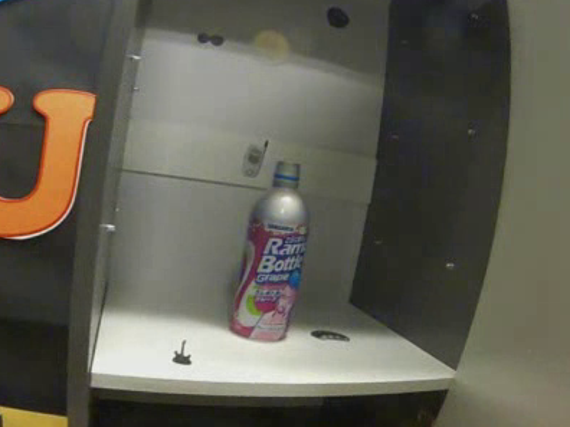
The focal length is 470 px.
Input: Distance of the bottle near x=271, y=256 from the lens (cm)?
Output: About 44.1 cm.
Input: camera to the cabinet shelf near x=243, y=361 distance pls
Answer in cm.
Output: About 37.7 cm.
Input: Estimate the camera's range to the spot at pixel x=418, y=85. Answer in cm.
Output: About 57.6 cm.
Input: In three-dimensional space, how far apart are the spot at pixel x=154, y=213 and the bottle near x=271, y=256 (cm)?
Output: About 20.0 cm.
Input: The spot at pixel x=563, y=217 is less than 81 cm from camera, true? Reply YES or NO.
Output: YES.
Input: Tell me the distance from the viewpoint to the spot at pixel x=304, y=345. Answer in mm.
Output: About 447 mm.
